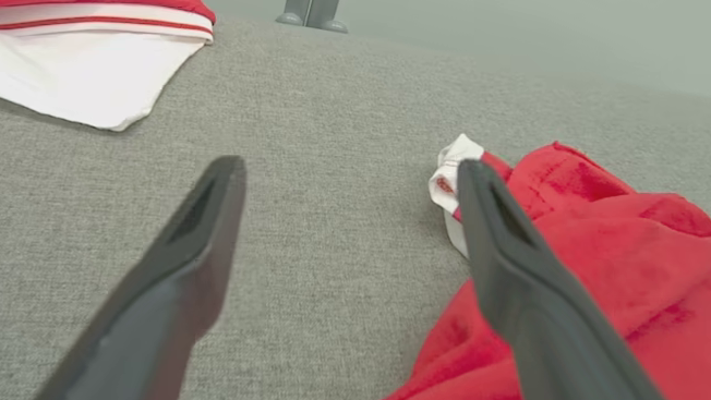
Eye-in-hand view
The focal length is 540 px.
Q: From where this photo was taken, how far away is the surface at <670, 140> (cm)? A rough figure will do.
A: It's about 43 cm away.
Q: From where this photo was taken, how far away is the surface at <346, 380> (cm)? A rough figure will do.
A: It's about 21 cm away.
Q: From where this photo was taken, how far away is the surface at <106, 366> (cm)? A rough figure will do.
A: It's about 6 cm away.
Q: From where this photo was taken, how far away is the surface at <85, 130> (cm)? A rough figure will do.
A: It's about 26 cm away.
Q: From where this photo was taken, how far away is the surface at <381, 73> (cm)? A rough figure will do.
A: It's about 39 cm away.
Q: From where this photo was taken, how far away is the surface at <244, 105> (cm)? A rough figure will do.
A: It's about 31 cm away.
